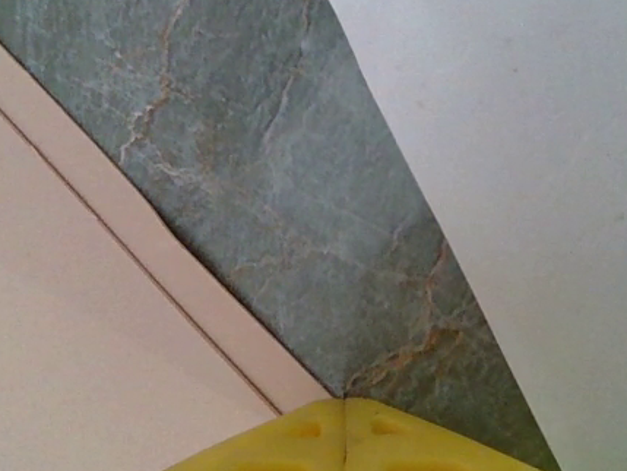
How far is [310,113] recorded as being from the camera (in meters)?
0.076

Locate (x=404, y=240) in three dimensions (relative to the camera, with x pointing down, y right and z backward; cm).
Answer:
(0.1, 1.2, -7.7)

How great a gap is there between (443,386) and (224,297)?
0.038m

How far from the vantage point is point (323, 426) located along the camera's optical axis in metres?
0.082

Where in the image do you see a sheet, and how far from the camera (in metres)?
[578,157], 0.060 metres

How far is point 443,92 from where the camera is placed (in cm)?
6.6

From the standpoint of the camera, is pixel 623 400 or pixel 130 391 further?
pixel 130 391

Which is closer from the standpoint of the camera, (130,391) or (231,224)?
(231,224)

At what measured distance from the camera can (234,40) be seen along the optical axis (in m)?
0.077

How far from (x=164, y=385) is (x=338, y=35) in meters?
0.074

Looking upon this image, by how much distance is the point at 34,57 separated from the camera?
0.098m

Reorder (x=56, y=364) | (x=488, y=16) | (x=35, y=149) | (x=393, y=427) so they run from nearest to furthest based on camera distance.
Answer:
(x=488, y=16)
(x=393, y=427)
(x=35, y=149)
(x=56, y=364)

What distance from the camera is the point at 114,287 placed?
0.353ft

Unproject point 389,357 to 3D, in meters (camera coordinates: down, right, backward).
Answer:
(0.018, 0.011, -0.086)

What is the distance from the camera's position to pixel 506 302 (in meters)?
0.072

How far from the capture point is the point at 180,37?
0.082 m

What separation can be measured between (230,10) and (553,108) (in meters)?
0.044

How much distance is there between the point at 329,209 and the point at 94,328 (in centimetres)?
6.1
